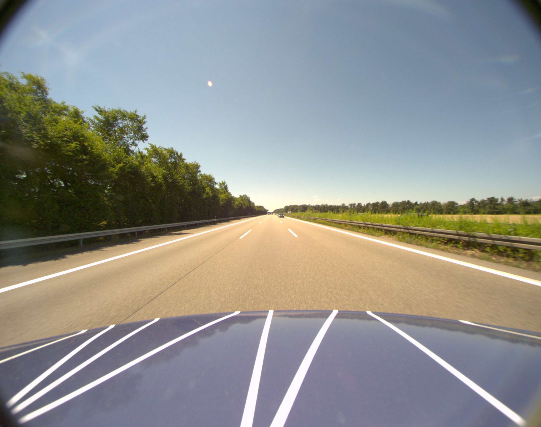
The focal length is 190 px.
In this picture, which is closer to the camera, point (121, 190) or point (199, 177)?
point (121, 190)

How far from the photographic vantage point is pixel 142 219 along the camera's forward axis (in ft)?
58.3

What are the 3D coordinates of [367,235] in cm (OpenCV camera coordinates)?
(615, 126, 1213)

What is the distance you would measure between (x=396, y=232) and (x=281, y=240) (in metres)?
6.21

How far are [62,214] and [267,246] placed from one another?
11.3 meters

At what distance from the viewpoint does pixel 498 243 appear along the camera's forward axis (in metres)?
5.54

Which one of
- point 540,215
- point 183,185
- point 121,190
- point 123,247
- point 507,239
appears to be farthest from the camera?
point 183,185

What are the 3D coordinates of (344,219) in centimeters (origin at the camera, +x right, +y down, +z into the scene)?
(720, 33, 1866)

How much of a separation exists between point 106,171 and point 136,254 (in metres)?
7.39

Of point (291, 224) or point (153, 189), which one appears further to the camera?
point (291, 224)

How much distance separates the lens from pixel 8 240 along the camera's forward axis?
8.54m

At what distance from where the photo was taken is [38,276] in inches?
220

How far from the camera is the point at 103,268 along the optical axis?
6.26 m

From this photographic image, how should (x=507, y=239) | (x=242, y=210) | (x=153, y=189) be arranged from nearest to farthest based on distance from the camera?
(x=507, y=239) < (x=153, y=189) < (x=242, y=210)

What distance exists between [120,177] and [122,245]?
21.4 feet

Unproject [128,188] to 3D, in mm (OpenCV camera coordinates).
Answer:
(-11422, -2146, 15157)

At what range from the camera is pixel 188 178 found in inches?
1136

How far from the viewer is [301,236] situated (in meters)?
12.6

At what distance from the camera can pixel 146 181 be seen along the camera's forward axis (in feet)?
58.8

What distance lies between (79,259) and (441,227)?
14.6 m

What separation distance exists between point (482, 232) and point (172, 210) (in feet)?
83.1

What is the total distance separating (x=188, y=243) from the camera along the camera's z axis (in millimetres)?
11232

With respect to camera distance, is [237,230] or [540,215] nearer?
[540,215]
